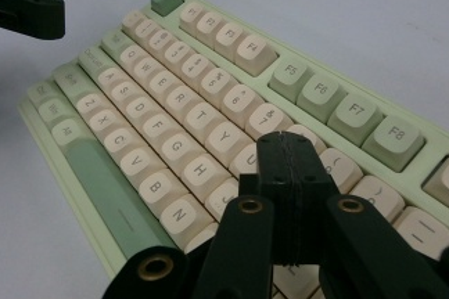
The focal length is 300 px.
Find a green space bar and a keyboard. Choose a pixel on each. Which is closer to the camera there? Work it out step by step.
Green space bar: pixel (135, 229), depth ≈ 12.6 cm
Keyboard: pixel (147, 115), depth ≈ 15.9 cm
Comparison: 12.6 < 15.9
Answer: green space bar
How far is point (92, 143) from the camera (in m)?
0.158
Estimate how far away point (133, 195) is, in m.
0.138
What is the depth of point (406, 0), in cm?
21.9
